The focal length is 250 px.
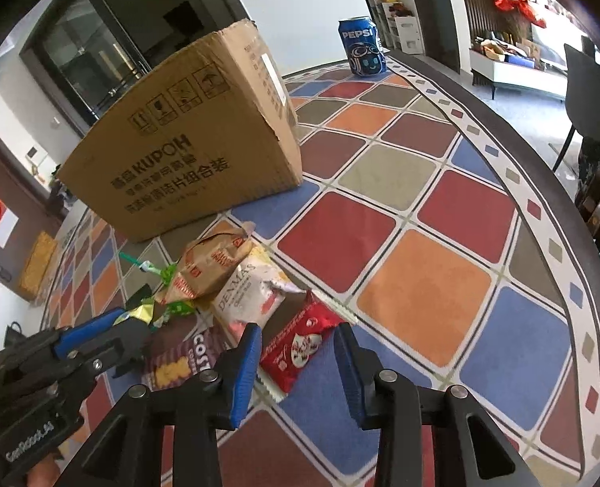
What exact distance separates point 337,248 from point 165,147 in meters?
0.15

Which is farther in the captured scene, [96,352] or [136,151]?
[136,151]

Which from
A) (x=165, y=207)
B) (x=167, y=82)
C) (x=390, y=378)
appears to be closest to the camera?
(x=390, y=378)

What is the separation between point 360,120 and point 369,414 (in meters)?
0.28

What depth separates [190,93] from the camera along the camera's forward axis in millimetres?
130

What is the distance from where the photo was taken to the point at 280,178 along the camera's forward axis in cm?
20.3

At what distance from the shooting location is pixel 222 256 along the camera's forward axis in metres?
0.14

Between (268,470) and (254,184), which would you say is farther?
(254,184)

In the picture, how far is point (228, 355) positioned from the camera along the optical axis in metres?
0.09

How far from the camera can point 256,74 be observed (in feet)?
0.48

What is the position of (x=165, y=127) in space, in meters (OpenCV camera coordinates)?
(-0.098, -0.087, 0.148)

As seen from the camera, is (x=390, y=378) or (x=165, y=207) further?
(x=165, y=207)

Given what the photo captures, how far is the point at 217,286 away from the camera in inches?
5.75

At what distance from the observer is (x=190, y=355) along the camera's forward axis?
14.8 cm

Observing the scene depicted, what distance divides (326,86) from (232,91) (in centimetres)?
29.0

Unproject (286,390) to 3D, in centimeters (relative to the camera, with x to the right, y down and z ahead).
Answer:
(-0.7, 8.3, 12.2)

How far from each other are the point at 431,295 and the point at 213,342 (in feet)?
0.47

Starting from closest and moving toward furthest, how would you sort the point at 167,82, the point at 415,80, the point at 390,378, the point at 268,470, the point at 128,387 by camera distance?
the point at 390,378 → the point at 268,470 → the point at 167,82 → the point at 128,387 → the point at 415,80

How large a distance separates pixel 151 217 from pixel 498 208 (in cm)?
31.8

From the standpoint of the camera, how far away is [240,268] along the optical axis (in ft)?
0.47

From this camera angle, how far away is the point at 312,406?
113mm

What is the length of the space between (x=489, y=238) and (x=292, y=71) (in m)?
0.57

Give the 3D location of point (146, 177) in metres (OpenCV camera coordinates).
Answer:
(-0.136, -0.061, 0.184)
